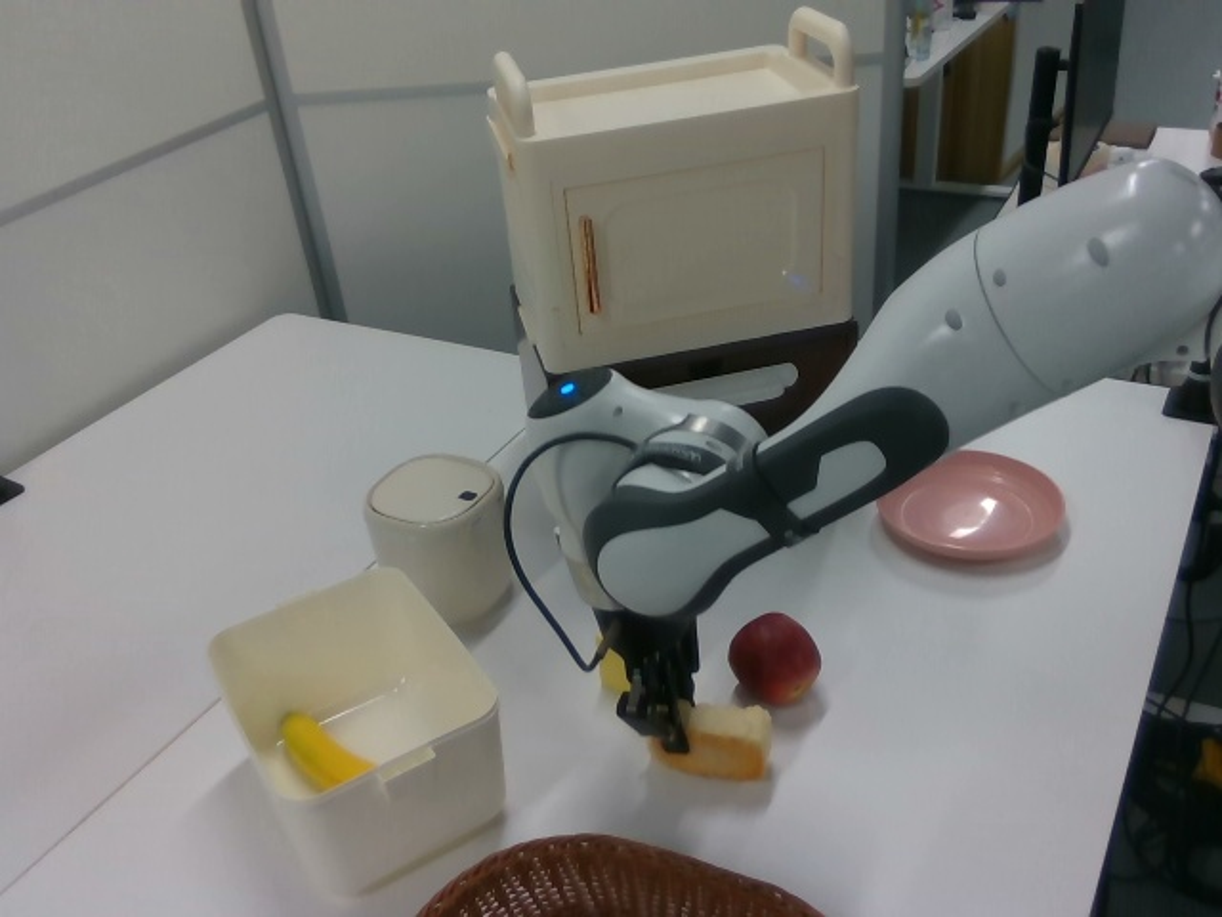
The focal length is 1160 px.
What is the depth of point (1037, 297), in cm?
62.1
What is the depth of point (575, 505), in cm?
84.7
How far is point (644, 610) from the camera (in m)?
0.759
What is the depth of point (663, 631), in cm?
91.9
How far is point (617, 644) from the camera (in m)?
0.928
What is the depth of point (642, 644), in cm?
91.9
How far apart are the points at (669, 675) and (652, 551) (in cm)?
25.1
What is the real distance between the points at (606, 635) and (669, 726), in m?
0.100
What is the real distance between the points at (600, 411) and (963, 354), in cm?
26.6
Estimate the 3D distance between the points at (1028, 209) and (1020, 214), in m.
0.005
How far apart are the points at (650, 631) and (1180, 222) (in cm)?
48.7
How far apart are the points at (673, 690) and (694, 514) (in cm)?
28.9
